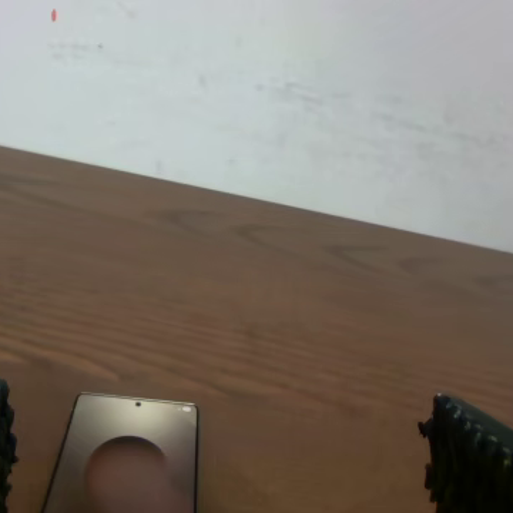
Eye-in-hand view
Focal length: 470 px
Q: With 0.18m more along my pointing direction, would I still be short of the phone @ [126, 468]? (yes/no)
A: No.
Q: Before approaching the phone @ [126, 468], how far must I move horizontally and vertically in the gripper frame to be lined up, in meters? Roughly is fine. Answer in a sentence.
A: To center the phone @ [126, 468] on the tool axis, the gripper moves 0.06m to the left and 0.15m down.
